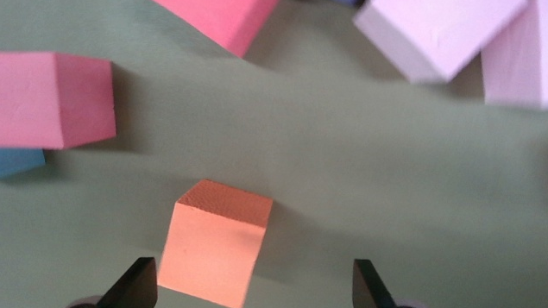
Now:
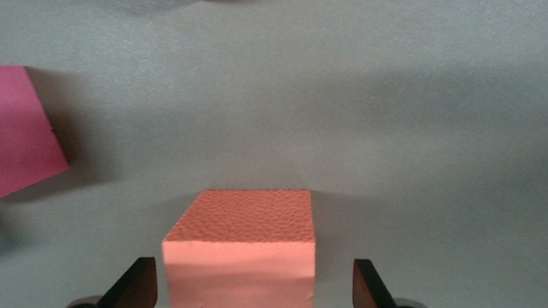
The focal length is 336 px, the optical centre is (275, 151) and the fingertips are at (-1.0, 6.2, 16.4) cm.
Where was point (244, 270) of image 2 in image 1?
[219, 234]
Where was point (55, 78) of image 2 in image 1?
[128, 76]
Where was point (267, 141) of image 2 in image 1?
[255, 159]
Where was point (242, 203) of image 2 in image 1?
[227, 194]
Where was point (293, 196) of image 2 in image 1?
[261, 200]
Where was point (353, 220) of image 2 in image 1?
[295, 228]
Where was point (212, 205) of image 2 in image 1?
[208, 190]
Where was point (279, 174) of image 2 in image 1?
[256, 183]
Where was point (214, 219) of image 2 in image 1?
[208, 199]
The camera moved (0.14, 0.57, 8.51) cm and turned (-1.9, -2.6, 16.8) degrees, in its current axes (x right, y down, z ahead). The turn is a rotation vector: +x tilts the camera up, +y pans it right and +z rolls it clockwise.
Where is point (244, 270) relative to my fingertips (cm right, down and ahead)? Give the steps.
Match in image 1: (219, 234)
Lens distortion: small
Without the rotation = (219, 234) rotated by (1.9, 2.6, -16.8) degrees = (259, 232)
Disparity in y = 232 - 270 = -38 px
Pixels from centre = 232 - 151 = 81 px
Depth = (focal length · move down - pixels from centre · move ahead) / disparity = (336 · 0.57 - 81 · 8.51) / (-38) = (191.52 - 689.31) / (-38) = -497.79 / (-38) = 13.1 cm
Right of the camera = (x - centre x) · depth / focal length = (244 - 275) · 13.1 / 336 = -1.2 cm
Down from the camera = (y - centre y) · depth / focal length = (270 - 151) · 13.1 / 336 = 4.6 cm
Offset = (right, down, depth) - fingertips = (-1.2, 4.6, 13.1) - (-1.0, 6.2, 16.4) = (-0.2, -1.6, -3.3) cm
Would closing now pinch that exact spot? no
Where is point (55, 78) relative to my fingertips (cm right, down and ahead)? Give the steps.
Match in image 1: (128, 76)
Lens distortion: small
Without the rotation = (128, 76) rotated by (1.9, 2.6, -16.8) degrees = (128, 109)
Disparity in x = 128 - 55 = 73 px
Pixels from centre = 128 - 275 = -147 px
Depth = (focal length · move right - pixels from centre · move ahead) / disparity = (336 · 0.14 - (-147) · 8.51) / 73 = (47.04 - (-1250.97)) / 73 = 1298.01 / 73 = 17.8 cm
Right of the camera = (x - centre x) · depth / focal length = (55 - 275) · 17.8 / 336 = -11.7 cm
Down from the camera = (y - centre y) · depth / focal length = (78 - 151) · 17.8 / 336 = -3.9 cm
Offset = (right, down, depth) - fingertips = (-11.7, -3.9, 17.8) - (-1.0, 6.2, 16.4) = (-10.7, -10.1, 1.4) cm
Would closing now pinch that exact spot? no
